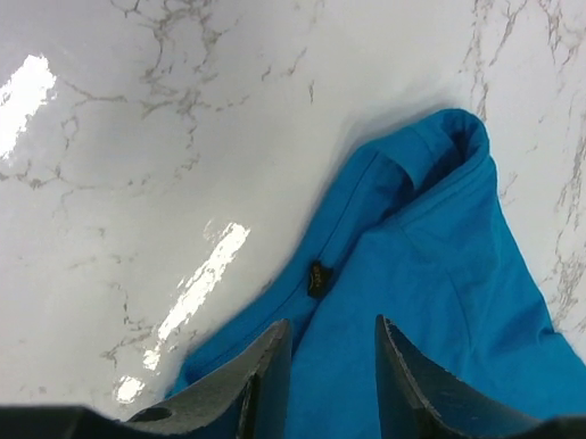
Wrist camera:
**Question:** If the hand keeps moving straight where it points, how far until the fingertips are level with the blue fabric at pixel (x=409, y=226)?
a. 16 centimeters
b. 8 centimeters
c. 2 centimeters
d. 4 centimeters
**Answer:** b.

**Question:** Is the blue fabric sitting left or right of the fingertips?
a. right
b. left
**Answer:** a.

